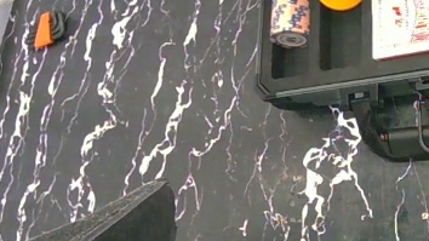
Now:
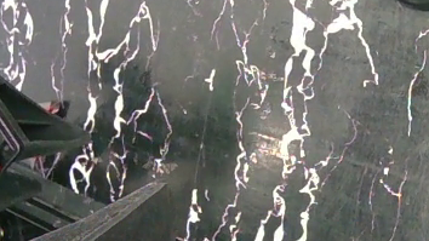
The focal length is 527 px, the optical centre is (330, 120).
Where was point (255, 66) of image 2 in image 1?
[279, 213]
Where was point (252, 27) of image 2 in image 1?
[276, 185]
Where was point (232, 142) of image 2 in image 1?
out of view
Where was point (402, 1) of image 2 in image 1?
[384, 157]
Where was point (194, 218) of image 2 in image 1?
out of view
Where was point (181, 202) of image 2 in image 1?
out of view
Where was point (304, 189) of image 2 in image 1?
out of view
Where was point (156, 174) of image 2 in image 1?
out of view
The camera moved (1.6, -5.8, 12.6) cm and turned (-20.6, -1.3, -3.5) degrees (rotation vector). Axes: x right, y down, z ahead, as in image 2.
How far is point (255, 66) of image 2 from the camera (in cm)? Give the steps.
Match in image 1: (279, 213)
Lens distortion: small
Without the rotation = (279, 213) rotated by (20.6, 1.3, 3.5) degrees = (291, 19)
Parallax in y = 19 − 66 = -47 px
Pixels from centre = 19 − 120 = -101 px
Depth = (focal length × move down − pixels from centre × move ahead) / parallax = (527 × (-5.8) − (-101) × 12.6) / (-47) = (-3056.6 − (-1272.6)) / (-47) = -1784 / (-47) = 38.0 cm
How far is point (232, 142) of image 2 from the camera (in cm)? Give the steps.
Match in image 1: out of view, so can't triangulate
Depth ≈ 39.4 cm
